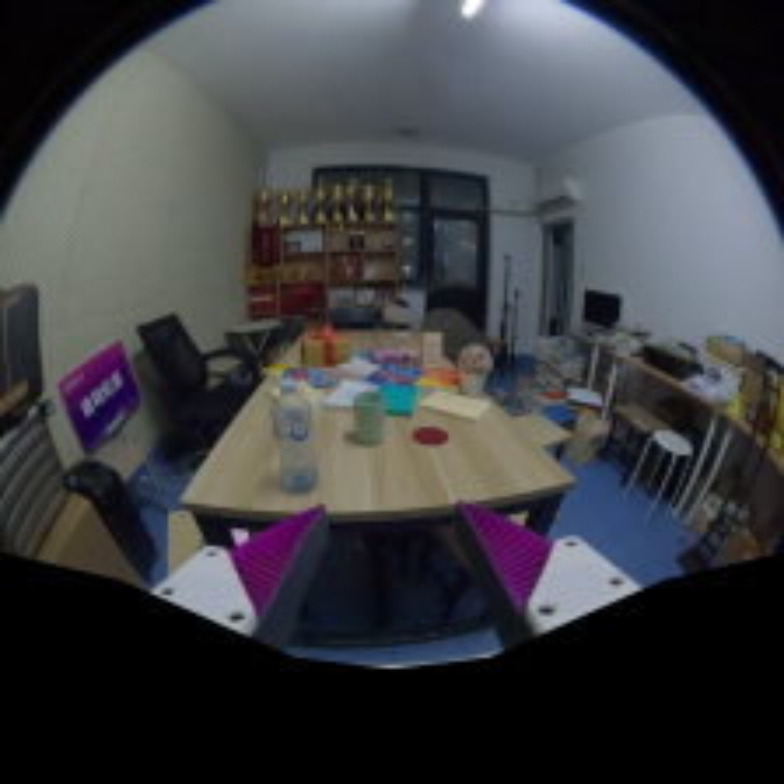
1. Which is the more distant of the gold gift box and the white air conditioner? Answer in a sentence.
The more distant is the white air conditioner.
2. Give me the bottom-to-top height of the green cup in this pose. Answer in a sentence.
I'd say 10.2 cm.
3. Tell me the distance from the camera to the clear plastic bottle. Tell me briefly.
Approximately 48.6 cm.
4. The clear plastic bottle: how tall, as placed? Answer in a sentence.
Its top is 18.6 cm up.
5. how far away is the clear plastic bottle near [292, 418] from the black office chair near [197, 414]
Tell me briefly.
About 127.7 cm apart.
